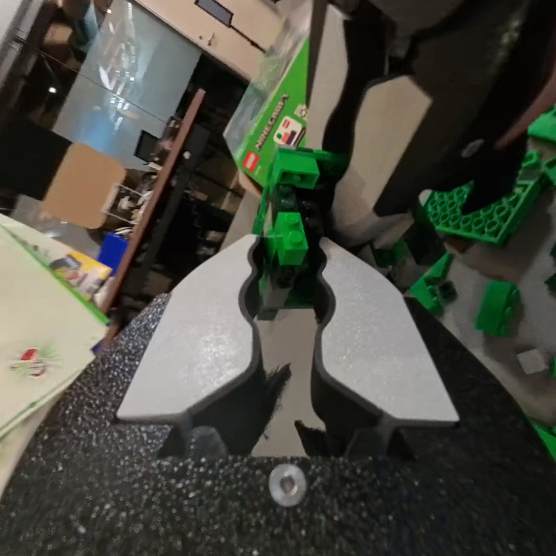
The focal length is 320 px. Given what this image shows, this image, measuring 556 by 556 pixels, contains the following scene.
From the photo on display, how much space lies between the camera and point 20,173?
127.7cm

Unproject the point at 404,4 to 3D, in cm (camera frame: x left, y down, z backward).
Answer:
(-3.0, -6.6, -7.2)

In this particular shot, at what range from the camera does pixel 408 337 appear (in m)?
0.081

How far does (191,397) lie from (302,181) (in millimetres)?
89

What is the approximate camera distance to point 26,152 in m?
1.266

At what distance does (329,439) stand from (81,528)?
0.608 ft

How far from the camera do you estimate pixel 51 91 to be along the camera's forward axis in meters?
3.093

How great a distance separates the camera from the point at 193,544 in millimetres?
46

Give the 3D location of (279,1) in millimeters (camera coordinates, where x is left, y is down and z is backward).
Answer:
(-14, -1992, -2187)

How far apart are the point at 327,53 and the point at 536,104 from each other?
0.231ft

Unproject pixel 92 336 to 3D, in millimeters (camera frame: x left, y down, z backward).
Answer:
(190, 58, -336)

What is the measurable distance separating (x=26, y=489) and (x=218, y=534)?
3.4 centimetres

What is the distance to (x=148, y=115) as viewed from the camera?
11.293ft

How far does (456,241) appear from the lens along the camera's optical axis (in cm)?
17.8

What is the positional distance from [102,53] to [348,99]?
4206mm

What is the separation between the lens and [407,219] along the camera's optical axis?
0.437ft

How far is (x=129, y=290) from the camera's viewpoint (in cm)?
158.8
